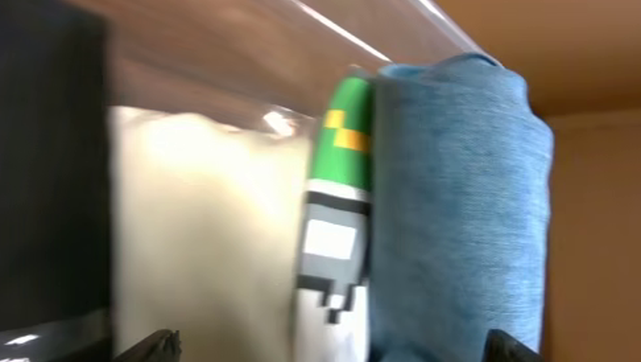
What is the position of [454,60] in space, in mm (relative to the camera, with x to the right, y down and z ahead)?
(51, -46, 162)

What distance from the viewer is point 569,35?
1.730 feet

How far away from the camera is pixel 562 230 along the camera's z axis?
82.5 cm

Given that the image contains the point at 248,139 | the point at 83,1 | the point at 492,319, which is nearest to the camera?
the point at 492,319

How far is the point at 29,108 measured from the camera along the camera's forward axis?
5.37 inches

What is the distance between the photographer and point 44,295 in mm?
139

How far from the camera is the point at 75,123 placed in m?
0.153

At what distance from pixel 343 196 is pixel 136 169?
0.086 metres

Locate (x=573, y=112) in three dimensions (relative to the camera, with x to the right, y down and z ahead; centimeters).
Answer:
(48.0, -12.9, 79.9)

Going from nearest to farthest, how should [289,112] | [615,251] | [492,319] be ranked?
[492,319] → [289,112] → [615,251]

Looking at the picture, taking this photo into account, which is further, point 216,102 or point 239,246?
point 216,102

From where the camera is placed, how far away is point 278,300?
191 millimetres

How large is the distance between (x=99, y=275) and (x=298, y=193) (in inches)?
3.48

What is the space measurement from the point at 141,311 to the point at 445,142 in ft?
0.433

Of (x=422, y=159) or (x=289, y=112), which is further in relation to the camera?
(x=289, y=112)

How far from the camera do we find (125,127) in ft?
0.582

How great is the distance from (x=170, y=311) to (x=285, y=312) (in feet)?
0.163

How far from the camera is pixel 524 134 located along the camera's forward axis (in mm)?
143

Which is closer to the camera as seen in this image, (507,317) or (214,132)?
(507,317)

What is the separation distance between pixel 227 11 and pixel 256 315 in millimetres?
199

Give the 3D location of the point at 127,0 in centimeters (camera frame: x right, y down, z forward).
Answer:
(-10.4, -9.7, 23.7)

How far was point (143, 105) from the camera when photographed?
0.237 metres

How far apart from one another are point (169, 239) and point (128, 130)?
0.047 metres
